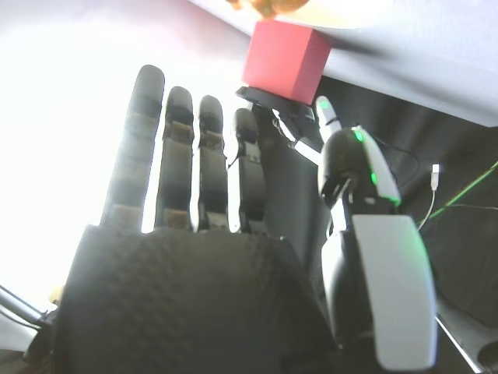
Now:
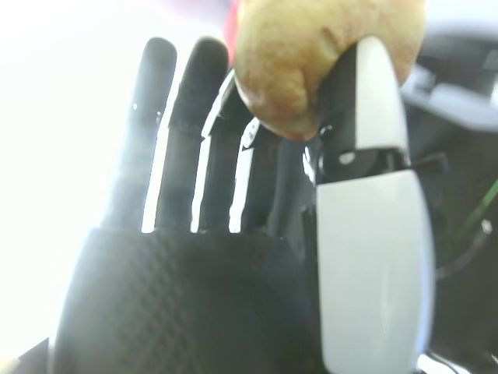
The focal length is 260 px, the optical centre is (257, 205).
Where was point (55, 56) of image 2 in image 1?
[119, 96]
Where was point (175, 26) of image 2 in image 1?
[207, 66]
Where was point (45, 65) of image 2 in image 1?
[112, 104]
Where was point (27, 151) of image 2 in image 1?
[97, 168]
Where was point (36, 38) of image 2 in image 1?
[106, 84]
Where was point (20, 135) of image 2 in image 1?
[93, 155]
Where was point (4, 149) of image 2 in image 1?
[81, 167]
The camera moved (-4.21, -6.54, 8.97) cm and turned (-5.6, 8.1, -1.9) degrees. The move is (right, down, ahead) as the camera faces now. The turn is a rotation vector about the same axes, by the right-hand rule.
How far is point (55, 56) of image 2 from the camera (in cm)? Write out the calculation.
Match in image 1: (119, 96)
Lens distortion: too large to triangulate
Estimated depth ~ 48.1 cm
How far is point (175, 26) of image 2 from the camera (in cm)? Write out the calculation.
Match in image 1: (207, 66)
Lens distortion: small
With the camera's turn undone = (207, 66) rotated by (5.6, -8.1, 1.9) degrees = (169, 23)
Disparity in x = 169 - 175 = -6 px, too small to triangulate
Estimated depth ~ 58.7 cm
